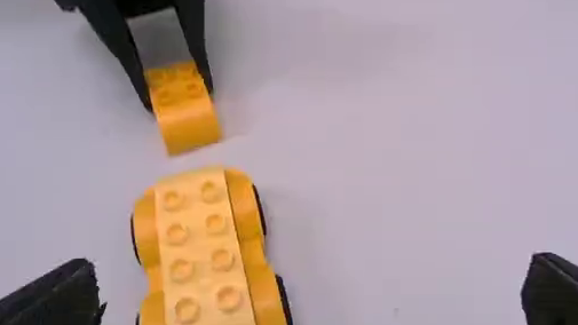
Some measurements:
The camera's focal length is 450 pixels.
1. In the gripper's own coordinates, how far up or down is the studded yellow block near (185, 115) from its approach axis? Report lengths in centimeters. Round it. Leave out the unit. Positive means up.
-4
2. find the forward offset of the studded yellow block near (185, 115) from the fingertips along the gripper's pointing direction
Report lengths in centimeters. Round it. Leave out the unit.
16
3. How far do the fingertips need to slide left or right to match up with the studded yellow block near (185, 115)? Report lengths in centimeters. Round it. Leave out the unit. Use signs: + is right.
-7
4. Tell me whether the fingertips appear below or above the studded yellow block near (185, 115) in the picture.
below
